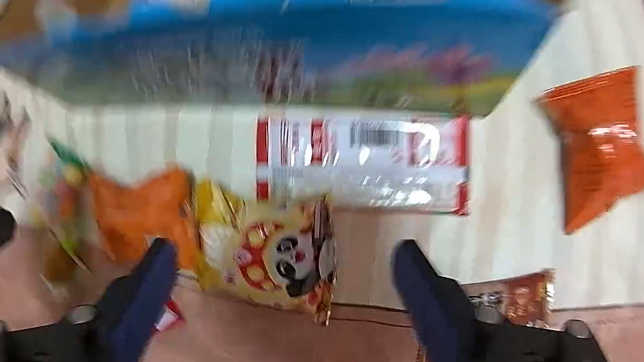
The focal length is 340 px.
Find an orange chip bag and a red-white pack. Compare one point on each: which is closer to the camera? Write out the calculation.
Orange chip bag: pixel (156, 207), depth ~ 23.9 cm
Red-white pack: pixel (381, 162), depth ~ 21.5 cm
Comparison: 21.5 < 23.9
Closer to the camera: red-white pack
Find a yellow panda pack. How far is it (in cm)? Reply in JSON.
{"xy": [265, 253], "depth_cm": 20.7}
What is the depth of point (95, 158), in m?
0.279
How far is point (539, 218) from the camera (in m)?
0.179
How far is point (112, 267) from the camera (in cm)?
26.0
